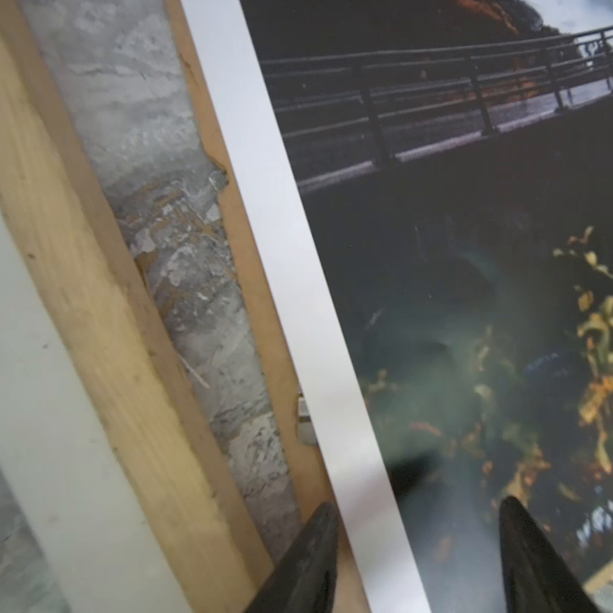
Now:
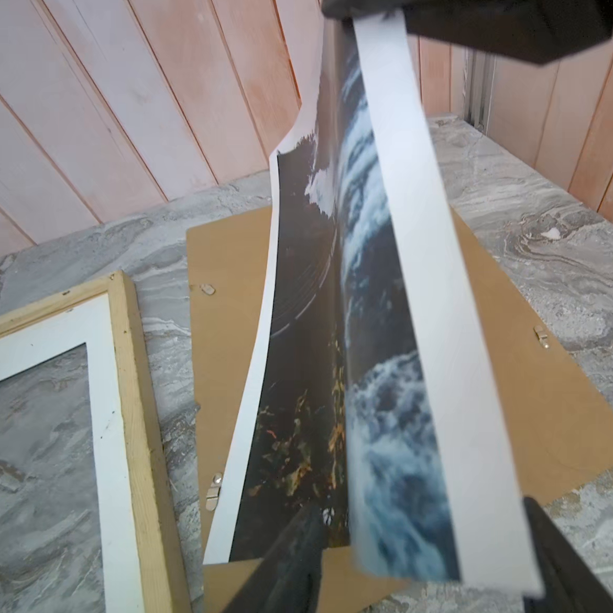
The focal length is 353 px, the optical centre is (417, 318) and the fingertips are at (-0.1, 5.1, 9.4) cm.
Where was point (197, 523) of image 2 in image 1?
[273, 465]
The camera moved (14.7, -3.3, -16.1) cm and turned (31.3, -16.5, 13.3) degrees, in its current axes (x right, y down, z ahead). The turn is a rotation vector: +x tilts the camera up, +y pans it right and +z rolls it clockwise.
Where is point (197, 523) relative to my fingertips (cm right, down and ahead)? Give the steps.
Same point in image 1: (273, 465)
Lens distortion: small
With the camera's turn undone = (273, 465) rotated by (-31.3, 16.5, -13.3) degrees = (420, 809)
Parallax in y = 809 - 523 = 286 px
Pixels from centre = 809 - 318 = 491 px
Depth = (focal length · move down - pixels from centre · move ahead) / parallax = (353 · (-3.3) - 491 · (-16.1)) / 286 = (-1164.9 - (-7905.1)) / 286 = 6740.2 / 286 = 23.6 cm
Right of the camera ≈ -14.7 cm
Down from the camera ≈ 12.8 cm
Offset = (right, down, depth) - fingertips = (-14.7, 12.8, 23.6) - (-0.1, 5.1, 9.4) = (-14.6, 7.7, 14.2) cm
Between the fingers? no
